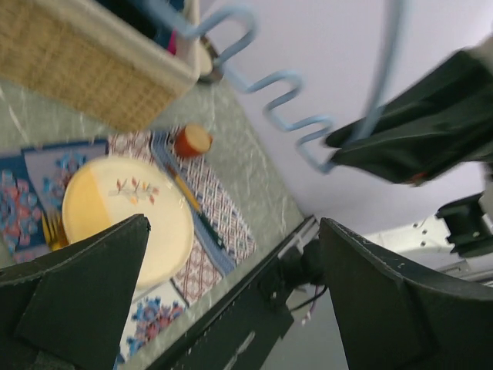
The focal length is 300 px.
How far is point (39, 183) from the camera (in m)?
0.382
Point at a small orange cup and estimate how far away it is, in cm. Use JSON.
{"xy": [194, 140], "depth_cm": 57.2}
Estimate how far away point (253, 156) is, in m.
0.825
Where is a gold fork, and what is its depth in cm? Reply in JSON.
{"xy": [54, 231], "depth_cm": 36.8}
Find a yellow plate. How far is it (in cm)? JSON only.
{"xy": [112, 189], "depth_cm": 45.1}
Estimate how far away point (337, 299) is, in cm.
12.0
